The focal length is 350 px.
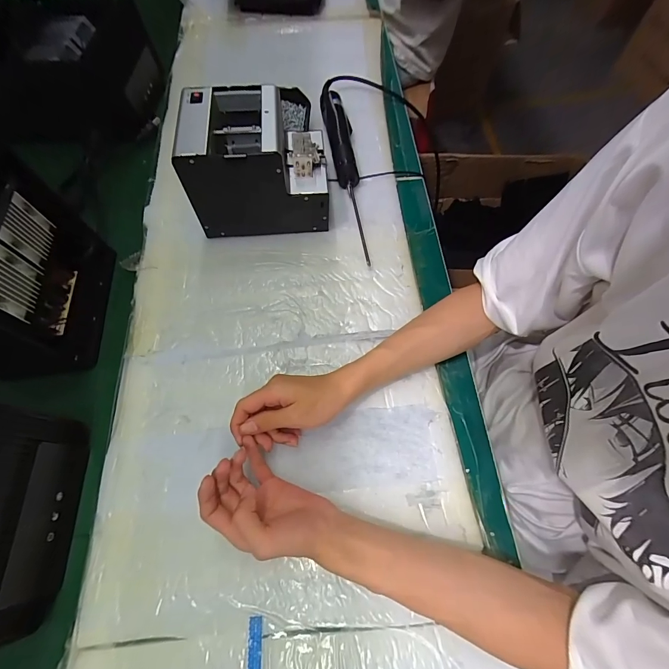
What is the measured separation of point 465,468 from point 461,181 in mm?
1061

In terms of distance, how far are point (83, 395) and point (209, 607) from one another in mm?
293

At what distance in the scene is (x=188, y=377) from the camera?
16.98 inches

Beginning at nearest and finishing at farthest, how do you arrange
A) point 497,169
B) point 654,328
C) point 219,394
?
point 654,328
point 219,394
point 497,169

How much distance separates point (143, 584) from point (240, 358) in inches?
9.57

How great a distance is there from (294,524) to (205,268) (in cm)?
35.6

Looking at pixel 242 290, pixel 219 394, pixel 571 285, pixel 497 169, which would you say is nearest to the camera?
pixel 571 285

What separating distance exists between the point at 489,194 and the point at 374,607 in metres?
1.278

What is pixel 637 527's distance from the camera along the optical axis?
24.5 centimetres

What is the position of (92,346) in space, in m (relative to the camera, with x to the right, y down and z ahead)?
(-0.319, 0.016, 0.461)

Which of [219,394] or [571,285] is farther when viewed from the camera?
[219,394]

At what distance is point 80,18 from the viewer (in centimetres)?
59.1

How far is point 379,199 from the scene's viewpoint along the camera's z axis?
554 mm

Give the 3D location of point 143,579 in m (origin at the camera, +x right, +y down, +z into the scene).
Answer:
(-0.185, 0.238, 0.344)

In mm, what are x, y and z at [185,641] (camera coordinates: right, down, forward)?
(-137, 281, 326)

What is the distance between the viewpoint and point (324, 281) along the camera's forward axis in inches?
19.11

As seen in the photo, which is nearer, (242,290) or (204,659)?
(204,659)

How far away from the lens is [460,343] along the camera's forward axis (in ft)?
1.366

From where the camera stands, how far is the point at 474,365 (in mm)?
519

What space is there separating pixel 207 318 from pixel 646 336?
441 millimetres

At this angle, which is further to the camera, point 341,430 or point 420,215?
point 420,215

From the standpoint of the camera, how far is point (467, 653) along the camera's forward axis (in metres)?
0.325

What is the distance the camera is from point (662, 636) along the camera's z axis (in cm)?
23.0
